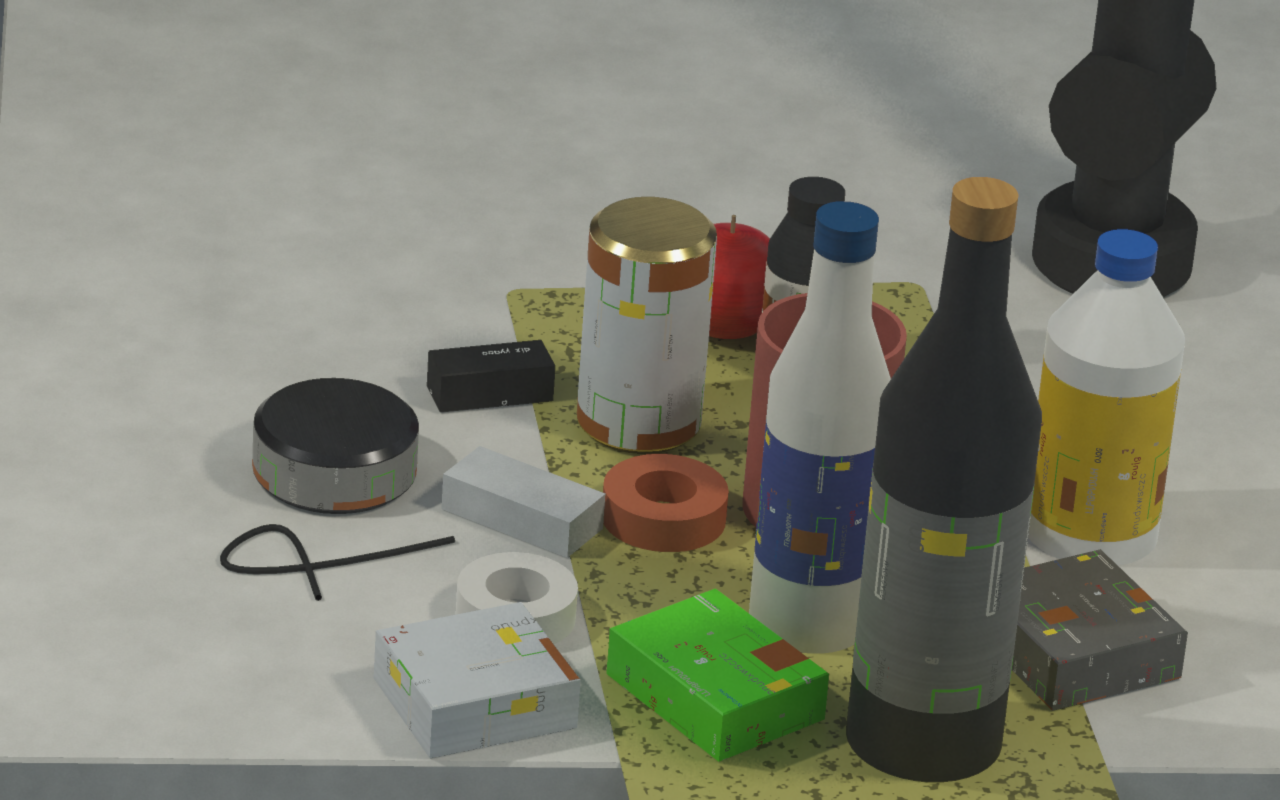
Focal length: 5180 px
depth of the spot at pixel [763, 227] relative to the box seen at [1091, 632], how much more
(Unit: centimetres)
39
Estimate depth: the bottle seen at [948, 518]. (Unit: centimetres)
240
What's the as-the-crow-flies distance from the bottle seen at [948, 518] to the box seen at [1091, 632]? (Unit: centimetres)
18
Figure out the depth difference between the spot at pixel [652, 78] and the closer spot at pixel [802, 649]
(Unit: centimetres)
52
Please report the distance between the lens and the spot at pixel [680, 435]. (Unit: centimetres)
271
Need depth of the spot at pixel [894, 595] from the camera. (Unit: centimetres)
243
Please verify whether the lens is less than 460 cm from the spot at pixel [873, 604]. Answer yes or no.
yes
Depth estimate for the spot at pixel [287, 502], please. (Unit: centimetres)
264
